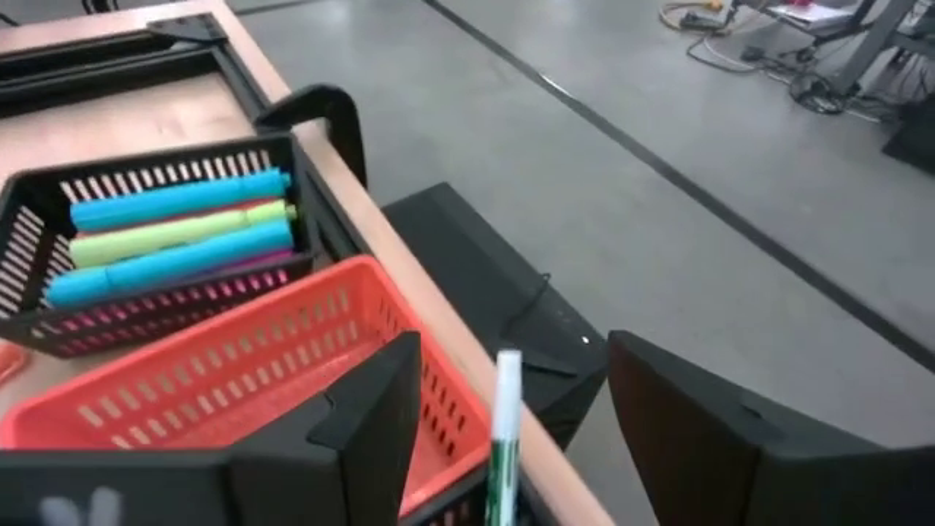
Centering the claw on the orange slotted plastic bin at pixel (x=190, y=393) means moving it 0.137m left and 0.074m down.
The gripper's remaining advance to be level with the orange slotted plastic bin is 0.084m.
